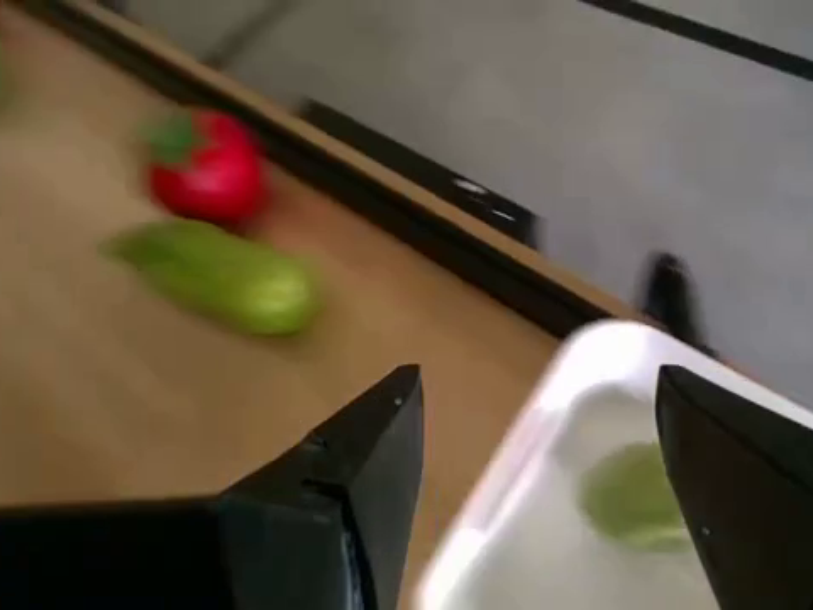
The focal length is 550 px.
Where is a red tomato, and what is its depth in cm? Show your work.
Location: (205, 170)
Endpoints: (207, 110), (207, 221)
Span in the image = 221 - 110 = 111 px
Physical span ≈ 6.4 cm
Distance from the camera = focal length * physical span / span in the image = 550 * 6.4 / 111 = 31.7 cm
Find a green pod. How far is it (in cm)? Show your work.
Location: (231, 278)
Endpoints: (200, 311), (232, 236)
Span in the image = sqrt((232 - 200)^2 + (311 - 236)^2) = 82 px
Physical span ≈ 4.4 cm
Distance from the camera = focal length * physical span / span in the image = 550 * 4.4 / 82 = 29.5 cm
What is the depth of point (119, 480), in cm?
29.1
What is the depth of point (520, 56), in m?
1.58
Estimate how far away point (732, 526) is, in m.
0.08
